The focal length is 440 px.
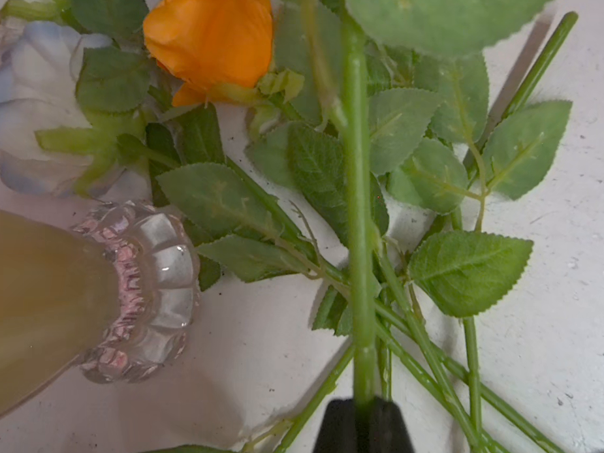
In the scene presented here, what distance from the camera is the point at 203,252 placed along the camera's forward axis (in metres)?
0.209

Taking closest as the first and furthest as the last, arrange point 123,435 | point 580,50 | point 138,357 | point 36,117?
point 580,50, point 36,117, point 138,357, point 123,435

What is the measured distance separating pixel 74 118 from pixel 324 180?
11.7cm

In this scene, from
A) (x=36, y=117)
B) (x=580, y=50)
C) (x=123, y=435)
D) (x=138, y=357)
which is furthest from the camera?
(x=123, y=435)

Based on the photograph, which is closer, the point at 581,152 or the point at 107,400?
the point at 581,152

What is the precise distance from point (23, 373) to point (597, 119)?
244 millimetres

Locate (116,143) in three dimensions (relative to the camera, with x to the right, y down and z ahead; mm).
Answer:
(-88, -39, 224)

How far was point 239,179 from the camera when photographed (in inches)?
7.94

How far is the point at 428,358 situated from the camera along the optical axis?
19.4 centimetres

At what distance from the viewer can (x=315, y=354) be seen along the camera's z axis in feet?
0.736

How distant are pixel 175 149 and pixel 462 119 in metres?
0.142

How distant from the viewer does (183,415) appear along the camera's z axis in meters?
0.248

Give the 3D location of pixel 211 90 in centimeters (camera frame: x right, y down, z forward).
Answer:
(-4.3, -6.4, 21.9)

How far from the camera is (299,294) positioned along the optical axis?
22.8 centimetres

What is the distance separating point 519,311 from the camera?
0.633 feet

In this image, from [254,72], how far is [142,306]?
0.390 ft

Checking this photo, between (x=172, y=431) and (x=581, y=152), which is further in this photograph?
(x=172, y=431)

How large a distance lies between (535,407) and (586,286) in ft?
0.182

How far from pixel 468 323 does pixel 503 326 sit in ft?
0.062

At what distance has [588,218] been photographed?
18.3 centimetres

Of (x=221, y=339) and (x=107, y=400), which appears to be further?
(x=107, y=400)

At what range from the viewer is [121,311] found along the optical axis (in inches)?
8.78

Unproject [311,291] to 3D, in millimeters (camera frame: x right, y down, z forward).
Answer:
(7, 30, 226)
